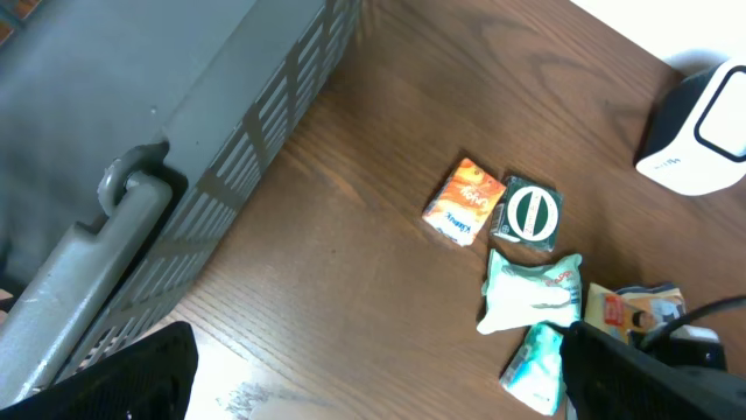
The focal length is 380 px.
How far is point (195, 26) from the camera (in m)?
0.36
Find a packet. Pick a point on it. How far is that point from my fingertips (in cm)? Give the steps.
Where the fingertips would meet: pixel (372, 344), depth ≈ 9.5 cm
Packet: pixel (532, 293), depth ≈ 36.6 cm
Forward = object depth − fingertip depth = 36.6 − 9.5 = 27.1 cm
Right of the fingertips ≈ 15.2 cm
Down from the fingertips ≈ 4.6 cm
Total distance = √(forward² + right² + down²) = √(27.1² + 15.2² + 4.6²) = 31.4 cm
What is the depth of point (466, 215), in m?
0.37
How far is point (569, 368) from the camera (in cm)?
8.9
